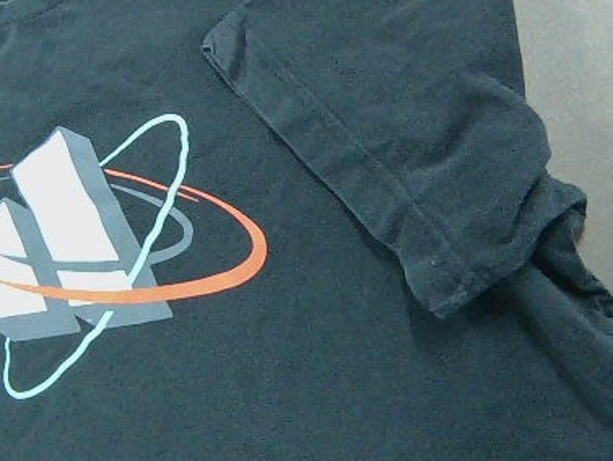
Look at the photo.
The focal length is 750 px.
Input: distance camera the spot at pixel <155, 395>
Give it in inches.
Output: 13.9 inches
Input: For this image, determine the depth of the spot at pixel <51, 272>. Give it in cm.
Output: 38.8 centimetres
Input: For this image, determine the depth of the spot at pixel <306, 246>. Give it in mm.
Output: 344 millimetres
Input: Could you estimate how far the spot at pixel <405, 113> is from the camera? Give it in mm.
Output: 329 millimetres
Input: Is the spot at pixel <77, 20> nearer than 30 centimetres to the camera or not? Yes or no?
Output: no
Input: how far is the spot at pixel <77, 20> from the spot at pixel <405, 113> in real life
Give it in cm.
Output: 20.3 centimetres
